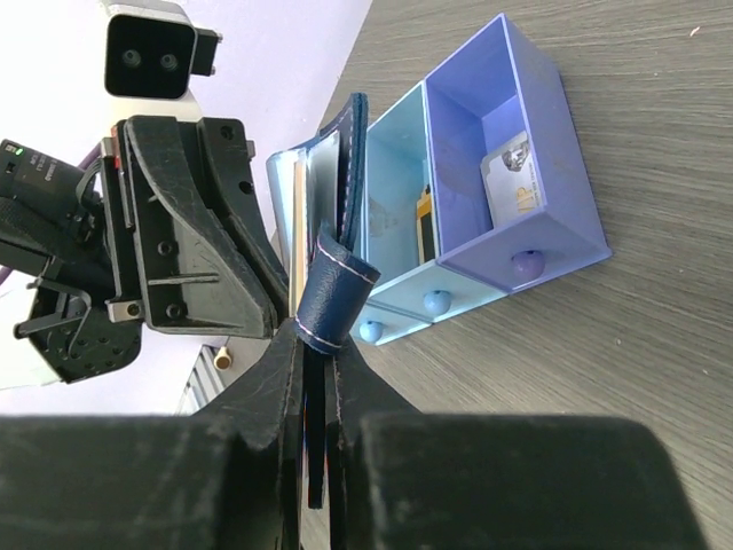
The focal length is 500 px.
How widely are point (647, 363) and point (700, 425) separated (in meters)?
0.038

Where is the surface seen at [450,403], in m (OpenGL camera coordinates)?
(0.062, -0.096, -0.376)

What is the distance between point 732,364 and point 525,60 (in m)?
0.216

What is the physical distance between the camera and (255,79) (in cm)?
70.3

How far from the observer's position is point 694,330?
0.871 feet

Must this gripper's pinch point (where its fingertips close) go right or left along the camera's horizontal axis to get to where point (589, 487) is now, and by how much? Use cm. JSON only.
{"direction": "right", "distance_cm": 2.9}

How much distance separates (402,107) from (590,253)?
194 millimetres

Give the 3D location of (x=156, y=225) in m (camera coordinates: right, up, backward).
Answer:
(-0.096, 0.023, -0.219)

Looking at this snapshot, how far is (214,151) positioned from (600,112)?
0.262 m

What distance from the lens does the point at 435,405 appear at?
387mm

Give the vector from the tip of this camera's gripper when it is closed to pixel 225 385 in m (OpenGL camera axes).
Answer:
(-0.192, -0.144, -0.558)

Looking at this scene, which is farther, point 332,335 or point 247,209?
point 247,209

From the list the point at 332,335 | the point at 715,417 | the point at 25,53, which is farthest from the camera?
the point at 25,53

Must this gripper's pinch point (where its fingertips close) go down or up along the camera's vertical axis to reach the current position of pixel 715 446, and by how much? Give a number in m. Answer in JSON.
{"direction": "down", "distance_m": 0.064}

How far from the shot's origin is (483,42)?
1.181ft

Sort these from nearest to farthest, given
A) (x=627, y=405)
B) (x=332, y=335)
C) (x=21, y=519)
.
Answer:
1. (x=21, y=519)
2. (x=332, y=335)
3. (x=627, y=405)

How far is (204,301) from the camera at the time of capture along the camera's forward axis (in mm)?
206

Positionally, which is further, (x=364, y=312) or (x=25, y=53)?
(x=25, y=53)

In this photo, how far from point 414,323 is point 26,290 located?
29.1 centimetres

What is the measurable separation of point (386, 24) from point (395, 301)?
1.381 feet

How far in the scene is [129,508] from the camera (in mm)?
29

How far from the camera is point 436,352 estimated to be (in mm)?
401

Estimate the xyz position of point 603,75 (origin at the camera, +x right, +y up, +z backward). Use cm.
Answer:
(16.2, 13.8, -35.3)

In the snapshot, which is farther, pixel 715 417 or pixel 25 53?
pixel 25 53

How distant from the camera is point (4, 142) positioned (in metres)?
0.257

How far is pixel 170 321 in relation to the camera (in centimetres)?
22.0

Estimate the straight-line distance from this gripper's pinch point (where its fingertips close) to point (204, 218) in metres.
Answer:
0.088
